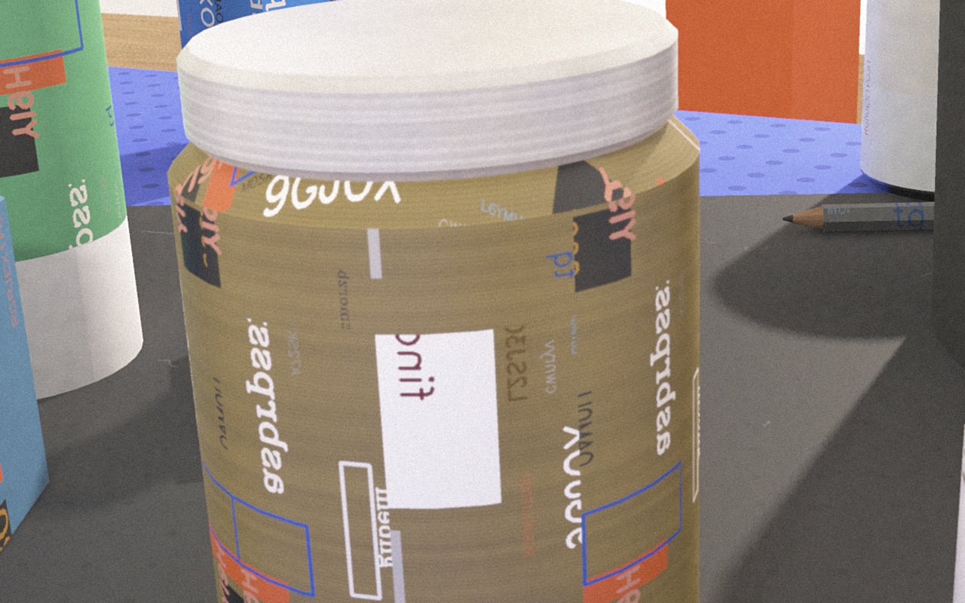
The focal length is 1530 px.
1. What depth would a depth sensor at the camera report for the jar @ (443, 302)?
21 centimetres.
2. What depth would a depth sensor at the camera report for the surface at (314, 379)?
22 centimetres.
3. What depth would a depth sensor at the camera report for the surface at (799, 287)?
48 centimetres.
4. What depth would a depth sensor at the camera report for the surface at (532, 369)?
22 centimetres.
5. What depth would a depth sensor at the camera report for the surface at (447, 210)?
21 centimetres.
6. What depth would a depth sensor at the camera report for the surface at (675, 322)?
23 centimetres.
